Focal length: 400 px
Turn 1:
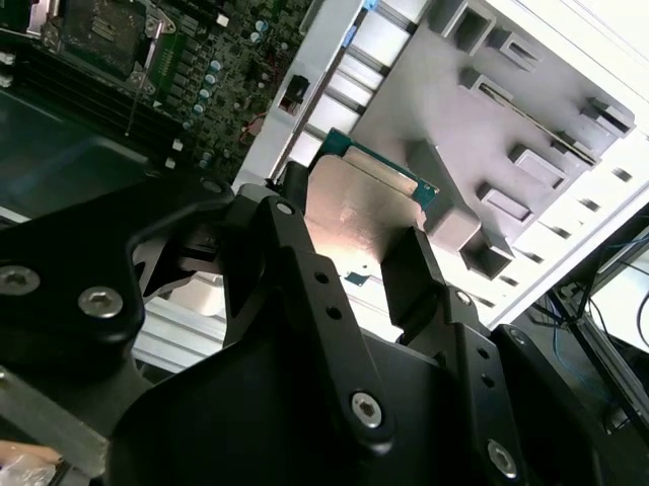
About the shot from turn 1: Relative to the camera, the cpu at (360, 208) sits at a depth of 145 mm.
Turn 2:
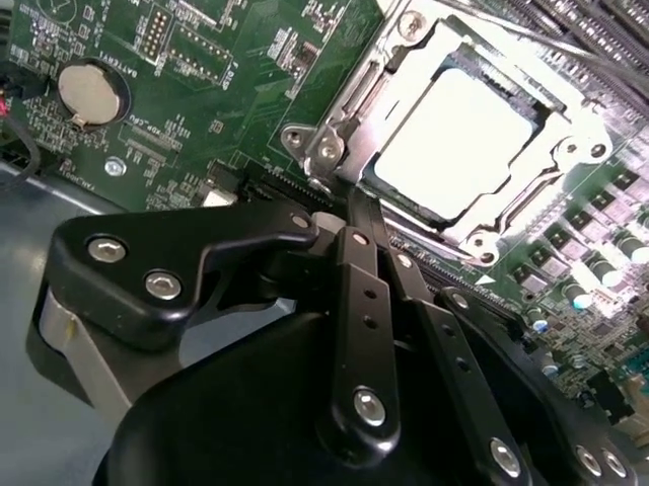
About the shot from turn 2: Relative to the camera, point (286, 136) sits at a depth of 144 mm.
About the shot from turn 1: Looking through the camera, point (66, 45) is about 331 mm away.
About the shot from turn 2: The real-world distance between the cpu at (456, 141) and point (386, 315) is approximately 76 mm.
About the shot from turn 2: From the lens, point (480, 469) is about 60 mm away.
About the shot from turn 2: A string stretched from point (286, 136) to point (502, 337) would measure 95 mm.
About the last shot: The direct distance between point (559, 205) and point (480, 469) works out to 126 mm.
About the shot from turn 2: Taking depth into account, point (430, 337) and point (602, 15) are 112 mm apart.
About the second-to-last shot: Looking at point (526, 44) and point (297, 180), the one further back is point (526, 44).
